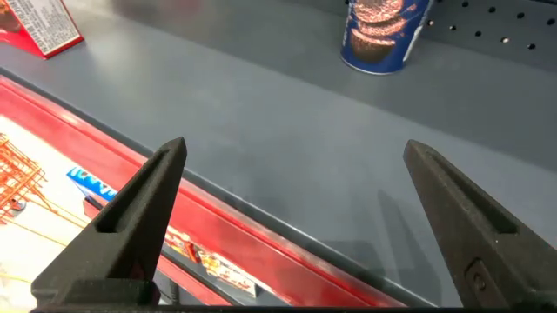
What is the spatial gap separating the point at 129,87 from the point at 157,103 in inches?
1.55

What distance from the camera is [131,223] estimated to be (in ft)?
0.25

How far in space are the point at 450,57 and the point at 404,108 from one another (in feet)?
0.33

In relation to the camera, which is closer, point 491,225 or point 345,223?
point 491,225

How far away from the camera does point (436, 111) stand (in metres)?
0.24

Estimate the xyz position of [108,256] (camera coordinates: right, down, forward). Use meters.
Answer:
(-0.040, 0.024, 0.067)

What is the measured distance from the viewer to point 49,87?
0.847 feet

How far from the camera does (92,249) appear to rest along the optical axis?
6.9 centimetres

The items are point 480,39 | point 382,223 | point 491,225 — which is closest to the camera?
point 491,225

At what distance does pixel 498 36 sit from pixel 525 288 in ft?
1.05

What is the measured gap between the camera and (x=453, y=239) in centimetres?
8.9

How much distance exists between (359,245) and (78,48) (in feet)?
1.10

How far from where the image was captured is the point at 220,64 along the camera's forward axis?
27.8cm

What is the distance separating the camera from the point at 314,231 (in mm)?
172

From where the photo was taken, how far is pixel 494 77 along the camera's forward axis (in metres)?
0.26

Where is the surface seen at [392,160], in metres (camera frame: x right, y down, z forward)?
(0.083, 0.003, 0.205)

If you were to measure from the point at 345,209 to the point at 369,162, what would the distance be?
43mm

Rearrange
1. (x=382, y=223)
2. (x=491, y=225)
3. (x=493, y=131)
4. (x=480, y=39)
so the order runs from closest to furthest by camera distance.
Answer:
(x=491, y=225)
(x=382, y=223)
(x=493, y=131)
(x=480, y=39)

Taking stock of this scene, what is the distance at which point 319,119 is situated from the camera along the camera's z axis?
0.23 metres

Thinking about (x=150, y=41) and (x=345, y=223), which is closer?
(x=345, y=223)

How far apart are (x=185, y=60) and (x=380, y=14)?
0.604ft

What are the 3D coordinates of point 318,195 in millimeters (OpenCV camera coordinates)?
(27, 26, 187)

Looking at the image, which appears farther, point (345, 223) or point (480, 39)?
point (480, 39)
